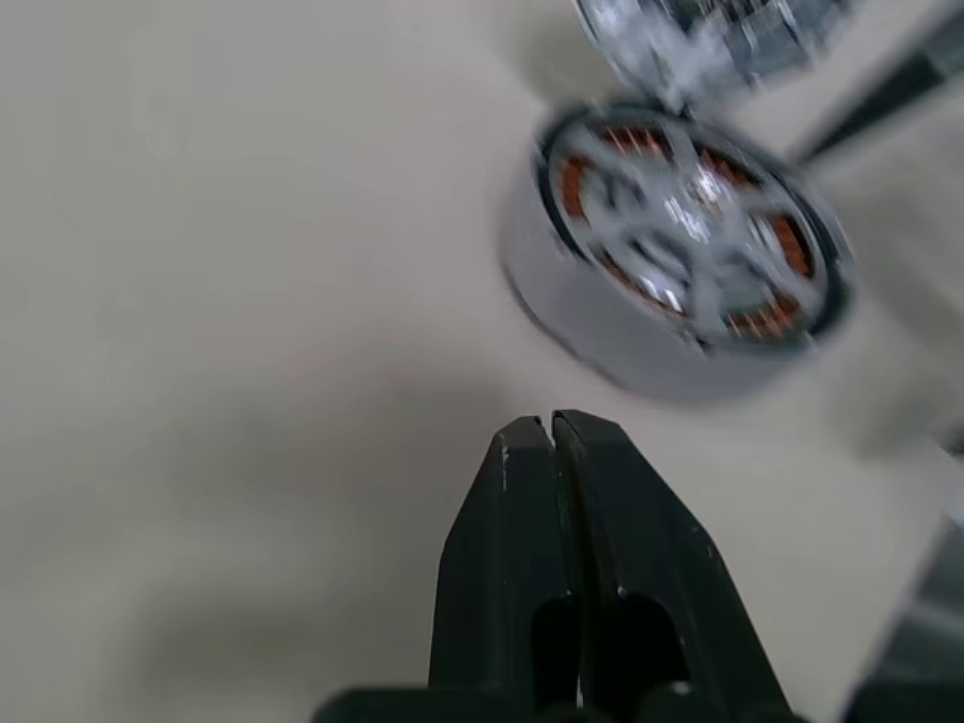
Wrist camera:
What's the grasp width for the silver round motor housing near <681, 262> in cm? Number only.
8.2

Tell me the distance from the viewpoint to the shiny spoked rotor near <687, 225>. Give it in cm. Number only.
15.4

